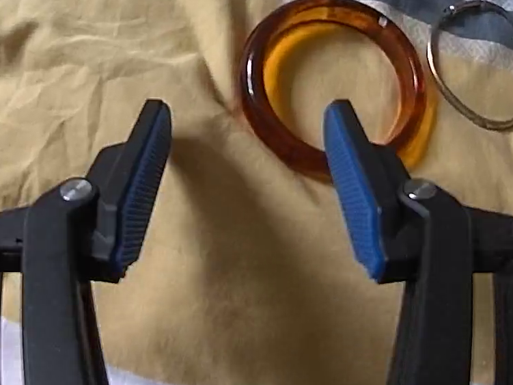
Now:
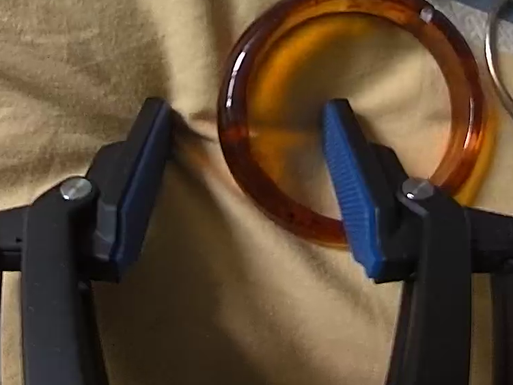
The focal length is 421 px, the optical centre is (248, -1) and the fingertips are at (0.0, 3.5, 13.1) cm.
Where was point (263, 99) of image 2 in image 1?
[265, 78]
